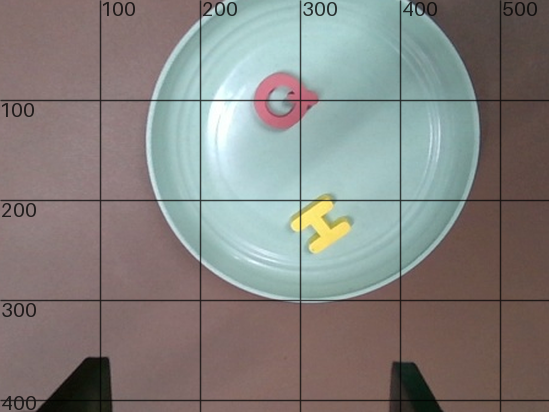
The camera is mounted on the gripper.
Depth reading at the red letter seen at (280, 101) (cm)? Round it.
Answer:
The red letter seen at (280, 101) sits about 29 centimetres away.
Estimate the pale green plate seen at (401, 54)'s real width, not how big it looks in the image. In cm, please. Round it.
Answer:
Probably around 20 centimetres.
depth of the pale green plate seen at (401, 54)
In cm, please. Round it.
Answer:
It's 28 centimetres away.
